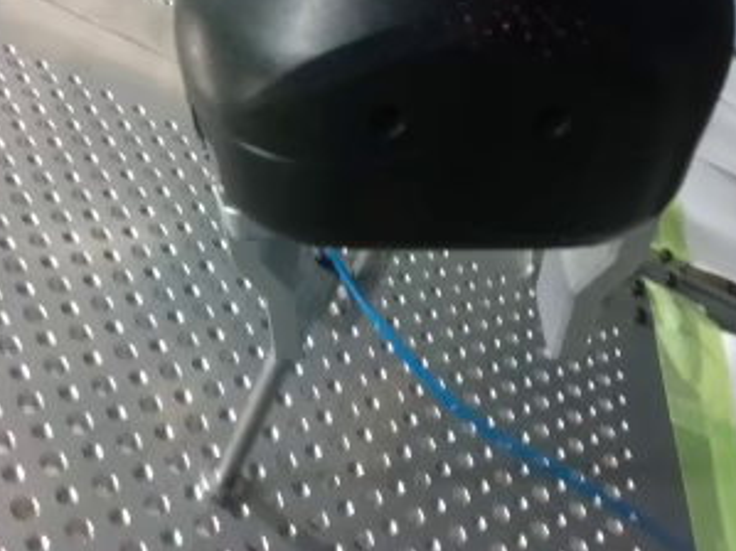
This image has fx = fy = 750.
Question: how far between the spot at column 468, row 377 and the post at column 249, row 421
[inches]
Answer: 6.1 in

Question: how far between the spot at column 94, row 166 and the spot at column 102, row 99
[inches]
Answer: 2.5 in

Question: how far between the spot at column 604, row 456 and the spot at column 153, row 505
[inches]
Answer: 9.1 in

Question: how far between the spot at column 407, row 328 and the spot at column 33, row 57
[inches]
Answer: 10.6 in

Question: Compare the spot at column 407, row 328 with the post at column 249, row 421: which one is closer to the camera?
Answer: The post at column 249, row 421

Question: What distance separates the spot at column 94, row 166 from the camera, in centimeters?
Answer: 39.6 cm

